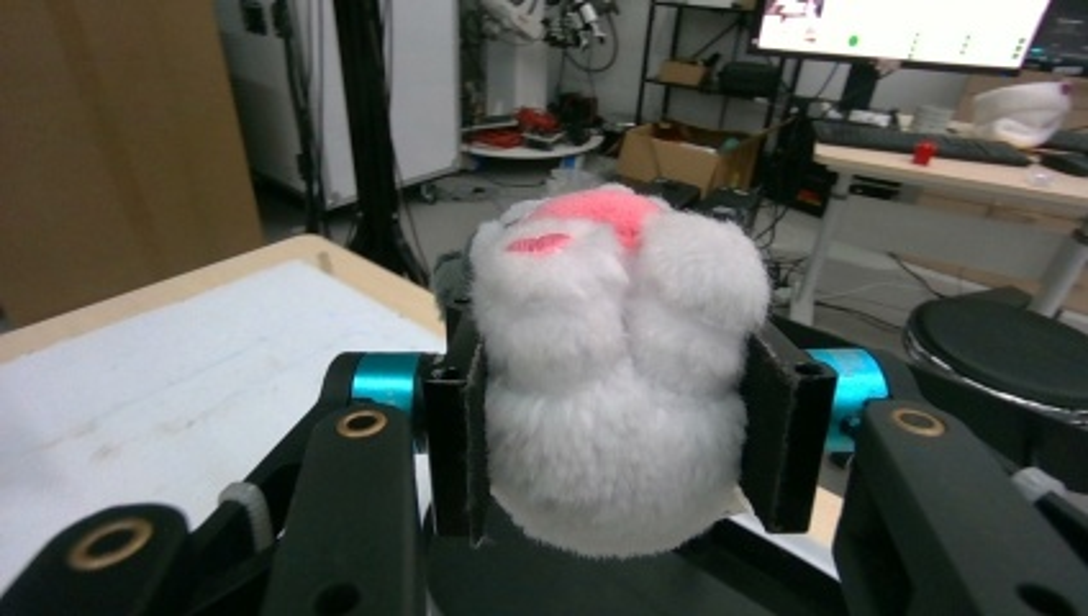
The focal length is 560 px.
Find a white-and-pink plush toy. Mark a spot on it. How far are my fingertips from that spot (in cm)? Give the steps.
Where the fingertips would meet: pixel (588, 339), depth ≈ 11.2 cm
White-and-pink plush toy: pixel (617, 360), depth ≈ 8.2 cm
Forward = object depth - fingertip depth = 8.2 - 11.2 = -3.0 cm
Right of the fingertips ≈ 0.2 cm
Down from the fingertips ≈ 0.1 cm
Distance = sqrt(forward^2 + right^2 + down^2) = sqrt((-3.0)^2 + 0.2^2 + 0.1^2) = 3.0 cm
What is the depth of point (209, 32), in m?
1.648
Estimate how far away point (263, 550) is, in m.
0.063
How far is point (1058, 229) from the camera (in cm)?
143.7
